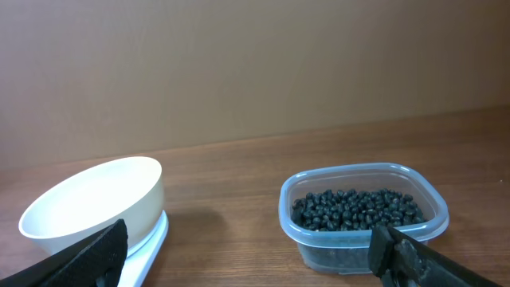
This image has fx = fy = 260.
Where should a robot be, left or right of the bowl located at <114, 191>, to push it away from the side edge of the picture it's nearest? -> Left.
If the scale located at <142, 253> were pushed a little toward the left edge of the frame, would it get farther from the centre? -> Yes.
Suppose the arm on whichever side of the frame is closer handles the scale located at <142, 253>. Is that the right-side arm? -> No.
